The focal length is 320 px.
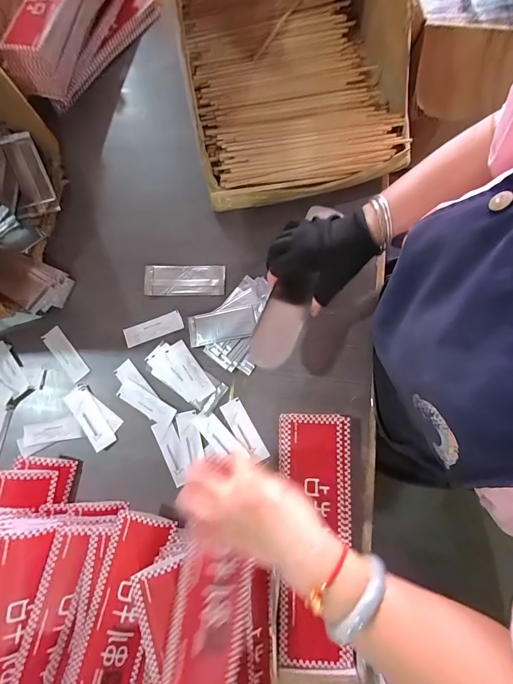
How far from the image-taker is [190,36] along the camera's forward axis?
507 mm

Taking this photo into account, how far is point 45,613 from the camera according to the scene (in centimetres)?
37.3

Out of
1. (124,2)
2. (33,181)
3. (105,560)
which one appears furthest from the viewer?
(124,2)

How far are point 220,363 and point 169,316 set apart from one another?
0.107 meters

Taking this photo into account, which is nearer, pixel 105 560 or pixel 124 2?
pixel 105 560

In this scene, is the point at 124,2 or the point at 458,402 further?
the point at 124,2

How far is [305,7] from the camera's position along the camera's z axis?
50.5 cm

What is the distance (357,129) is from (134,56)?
0.441 m

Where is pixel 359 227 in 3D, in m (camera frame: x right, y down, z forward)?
(0.119, -0.133, 0.376)

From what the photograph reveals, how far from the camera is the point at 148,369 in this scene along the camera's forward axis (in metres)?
0.478

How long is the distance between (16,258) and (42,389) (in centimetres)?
21.1

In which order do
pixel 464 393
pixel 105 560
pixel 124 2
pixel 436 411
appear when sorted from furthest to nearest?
1. pixel 124 2
2. pixel 105 560
3. pixel 436 411
4. pixel 464 393

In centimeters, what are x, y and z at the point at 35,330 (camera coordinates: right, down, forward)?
(-34.3, -1.8, 50.2)

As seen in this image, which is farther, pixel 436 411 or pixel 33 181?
pixel 33 181

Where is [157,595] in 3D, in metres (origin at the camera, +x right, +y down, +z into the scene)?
(-0.110, 0.282, 0.361)

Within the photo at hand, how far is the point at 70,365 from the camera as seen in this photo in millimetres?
488

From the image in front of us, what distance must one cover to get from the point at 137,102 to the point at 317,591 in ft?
2.481

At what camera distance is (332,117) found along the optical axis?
0.479m

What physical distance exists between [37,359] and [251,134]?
46.6 cm

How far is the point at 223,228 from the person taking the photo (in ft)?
1.722

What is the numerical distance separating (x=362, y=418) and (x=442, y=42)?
0.623 metres

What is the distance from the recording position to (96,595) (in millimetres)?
394

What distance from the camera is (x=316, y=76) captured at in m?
0.505
